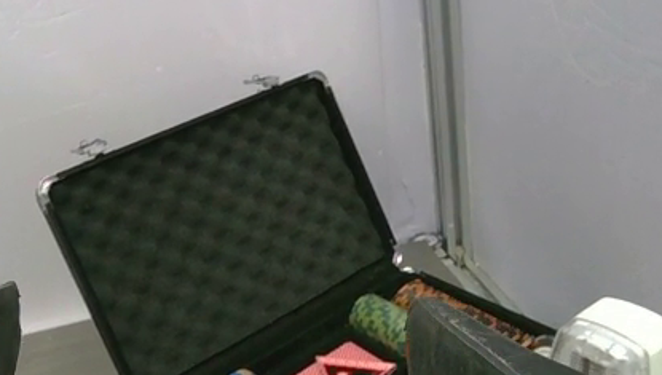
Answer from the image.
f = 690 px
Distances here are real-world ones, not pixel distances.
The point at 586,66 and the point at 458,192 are 28 centimetres apart.
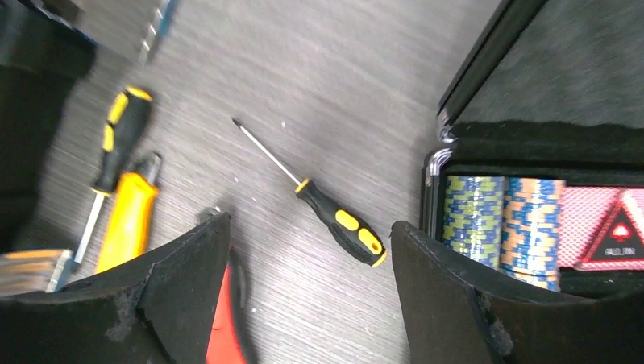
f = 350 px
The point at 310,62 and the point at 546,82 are 16 centimetres apart.
